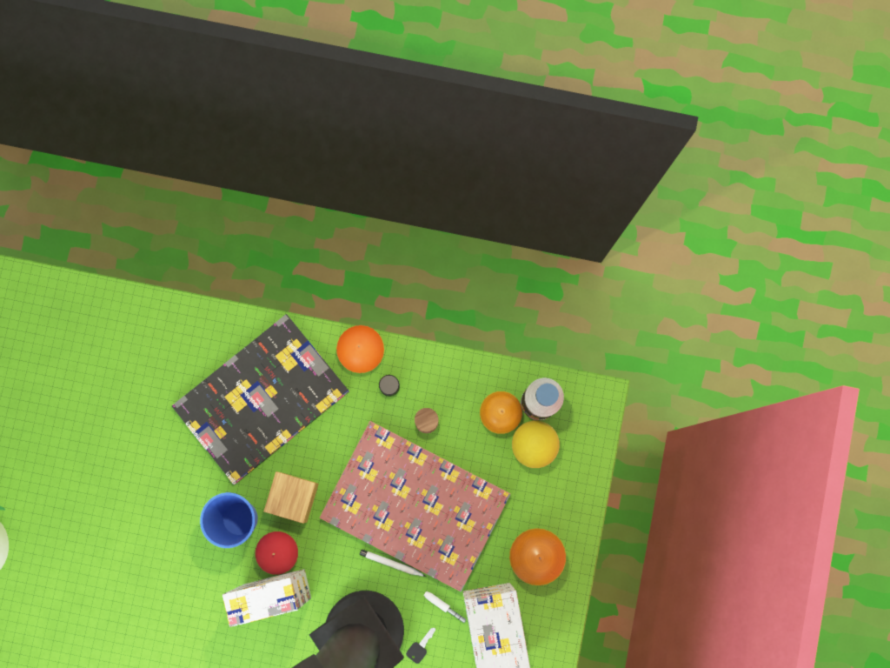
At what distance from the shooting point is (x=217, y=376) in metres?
1.897

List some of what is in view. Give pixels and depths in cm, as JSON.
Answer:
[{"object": "plug", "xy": [443, 605], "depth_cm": 186.4}, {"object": "book", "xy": [260, 399], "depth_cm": 189.4}]

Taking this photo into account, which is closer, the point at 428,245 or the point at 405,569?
the point at 405,569

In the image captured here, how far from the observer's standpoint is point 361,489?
6.144 ft

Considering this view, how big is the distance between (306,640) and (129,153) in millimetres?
1255

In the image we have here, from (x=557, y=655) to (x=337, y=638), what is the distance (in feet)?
1.559

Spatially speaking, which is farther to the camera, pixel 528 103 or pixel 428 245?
pixel 428 245

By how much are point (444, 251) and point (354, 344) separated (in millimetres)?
1046

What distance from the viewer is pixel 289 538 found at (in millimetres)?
1845

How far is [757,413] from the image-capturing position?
2029 mm

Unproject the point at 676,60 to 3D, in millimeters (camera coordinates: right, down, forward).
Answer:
(510, -602, 2929)

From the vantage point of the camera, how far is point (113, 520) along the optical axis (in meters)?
1.885

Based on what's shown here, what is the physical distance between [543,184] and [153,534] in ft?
2.935

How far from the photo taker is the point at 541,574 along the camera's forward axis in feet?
5.952

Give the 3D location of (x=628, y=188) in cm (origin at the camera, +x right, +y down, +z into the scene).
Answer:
(30.4, -24.1, 220.1)

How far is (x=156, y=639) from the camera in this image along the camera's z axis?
1866mm

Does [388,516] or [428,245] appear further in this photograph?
[428,245]

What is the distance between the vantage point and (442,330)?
112.40 inches
